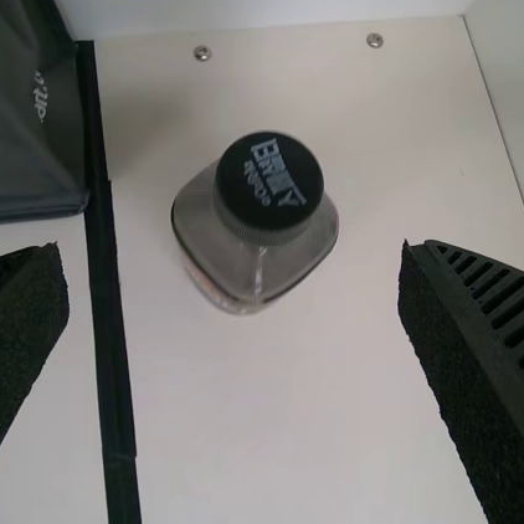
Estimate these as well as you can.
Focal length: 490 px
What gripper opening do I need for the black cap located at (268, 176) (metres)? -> around 0.039 m
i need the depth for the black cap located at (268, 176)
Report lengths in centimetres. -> around 17.4 cm
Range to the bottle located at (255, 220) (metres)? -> around 0.169 m
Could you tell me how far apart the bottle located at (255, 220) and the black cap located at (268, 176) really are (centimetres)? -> around 1.7 cm
